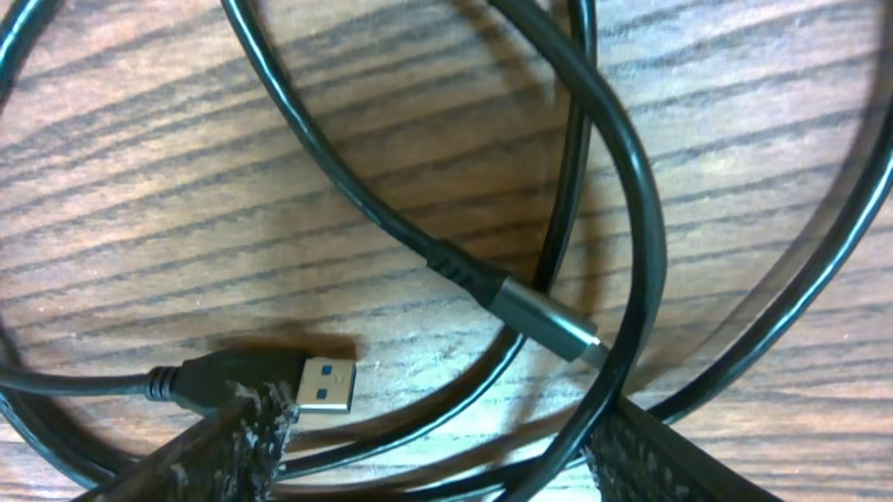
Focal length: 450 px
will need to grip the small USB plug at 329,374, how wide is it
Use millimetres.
12
